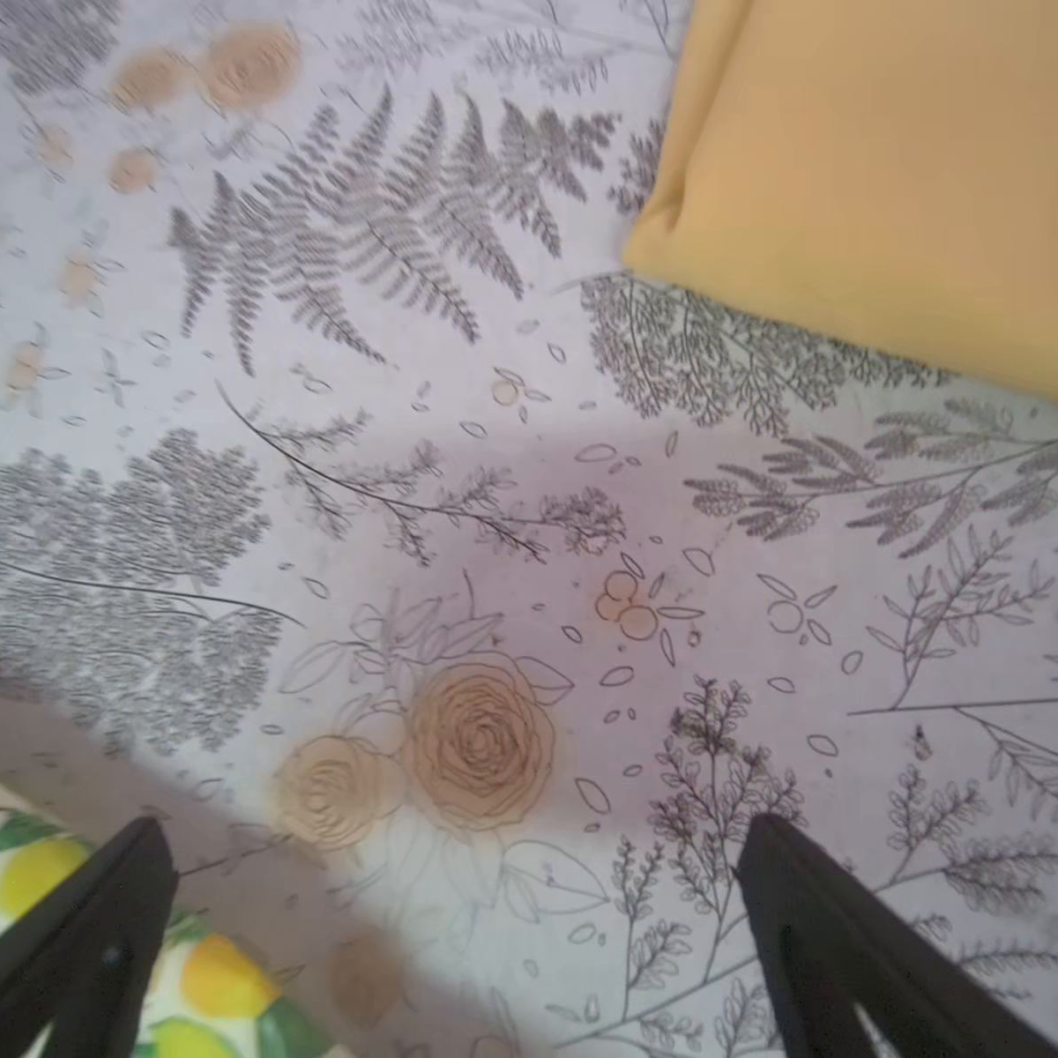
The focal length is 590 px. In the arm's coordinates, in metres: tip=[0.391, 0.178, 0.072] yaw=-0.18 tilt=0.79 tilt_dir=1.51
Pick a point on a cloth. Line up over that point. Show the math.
Cloth: pixel (1005, 192)
Going straight down, the gripper lands at: (487, 810)
Offset right in the picture ≈ 0.133 m
Offset up in the picture ≈ 0.138 m
Picture right, in the arm's axes = (cos(yaw), sin(yaw)) = (cos(-0.18), sin(-0.18)) = (0.984, -0.179)
Picture up, in the arm's axes = (-sin(yaw), cos(yaw)) = (0.179, 0.984)
Move = offset right × picture right + offset up × picture up = 0.133 × (0.984, -0.179) + 0.138 × (0.179, 0.984) = (0.156, 0.112) m
Target = tip + move = (0.391, 0.178) + (0.156, 0.112) = (0.547, 0.290) m
Distance to move = √(0.156² + 0.112²) = 0.192 m
Lined up to begin with (within 0.02 m)? 0.192 ≥ 0.02, so no
